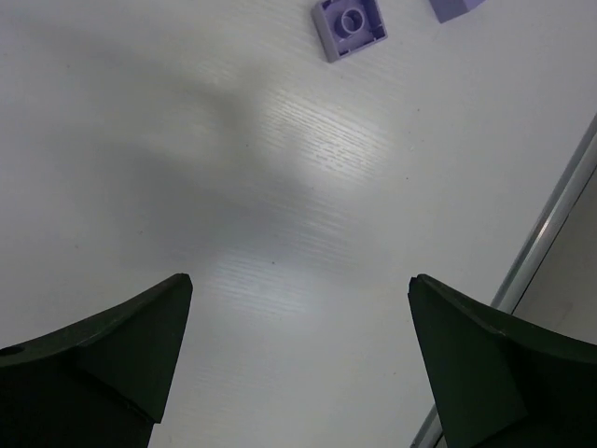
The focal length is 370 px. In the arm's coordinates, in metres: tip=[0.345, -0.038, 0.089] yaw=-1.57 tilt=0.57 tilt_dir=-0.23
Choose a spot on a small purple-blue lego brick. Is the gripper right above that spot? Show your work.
Small purple-blue lego brick: at (349, 25)
Where the gripper would land: (276, 215)
Offset right in the image: about 0.043 m
Offset up in the image: about 0.114 m
Image right, in the arm's axes = (cos(yaw), sin(yaw)) = (cos(-1.57), sin(-1.57)) = (0.001, -1.000)
Image up, in the arm's axes = (-sin(yaw), cos(yaw)) = (1.000, 0.001)
Move = offset right * image right + offset up * image up = 0.043 * (0.001, -1.000) + 0.114 * (1.000, 0.001) = (0.114, -0.043) m
Goal = tip + move = (0.345, -0.038) + (0.114, -0.043) = (0.459, -0.081) m
Length of the move = sqrt(0.114^2 + (-0.043)^2) = 0.122 m
Lined up (within 0.02 m)? 0.122 >= 0.02, so no
